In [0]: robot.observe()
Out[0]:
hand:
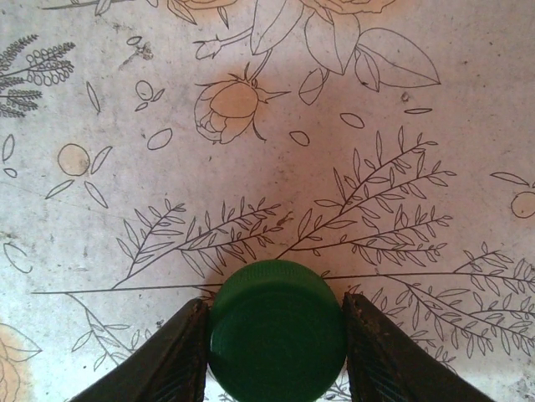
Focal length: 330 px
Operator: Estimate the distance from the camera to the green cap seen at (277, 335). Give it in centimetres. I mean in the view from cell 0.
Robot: 8.5cm
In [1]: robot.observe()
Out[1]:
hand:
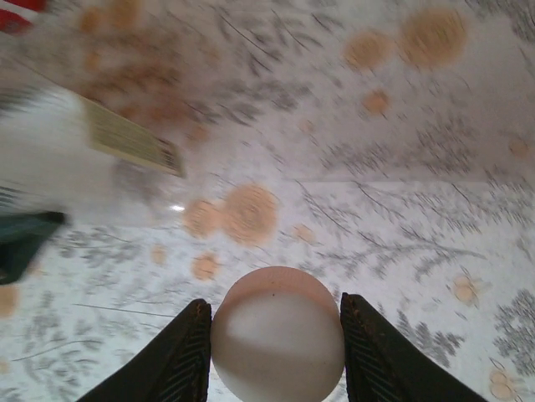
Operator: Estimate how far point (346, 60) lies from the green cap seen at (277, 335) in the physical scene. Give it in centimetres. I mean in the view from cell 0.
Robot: 7.7cm
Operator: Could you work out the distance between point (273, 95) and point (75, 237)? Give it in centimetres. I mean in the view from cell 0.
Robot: 7.0cm
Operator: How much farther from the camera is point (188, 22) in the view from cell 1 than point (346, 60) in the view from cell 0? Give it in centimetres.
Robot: 18.0cm
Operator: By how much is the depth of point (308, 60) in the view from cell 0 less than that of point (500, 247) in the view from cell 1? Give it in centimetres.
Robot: 10.5cm
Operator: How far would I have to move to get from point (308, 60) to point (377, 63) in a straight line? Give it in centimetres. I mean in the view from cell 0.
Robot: 1.9cm
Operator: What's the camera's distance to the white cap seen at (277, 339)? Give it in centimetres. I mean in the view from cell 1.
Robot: 8.7cm
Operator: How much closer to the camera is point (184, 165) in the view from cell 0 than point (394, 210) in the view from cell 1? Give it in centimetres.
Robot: 12.2cm
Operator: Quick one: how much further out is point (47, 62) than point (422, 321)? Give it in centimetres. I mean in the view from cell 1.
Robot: 11.2cm
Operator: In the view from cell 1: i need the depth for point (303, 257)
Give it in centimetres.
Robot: 23.3cm
